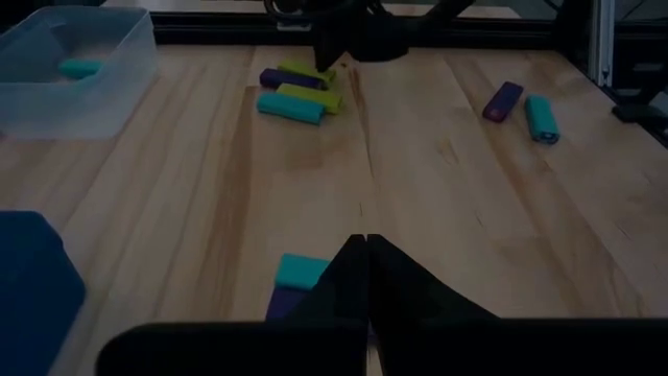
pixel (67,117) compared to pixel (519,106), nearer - Pixel (67,117)
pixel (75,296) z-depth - 22.2 cm
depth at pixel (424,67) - 47.5 cm
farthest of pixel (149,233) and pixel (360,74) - Pixel (360,74)
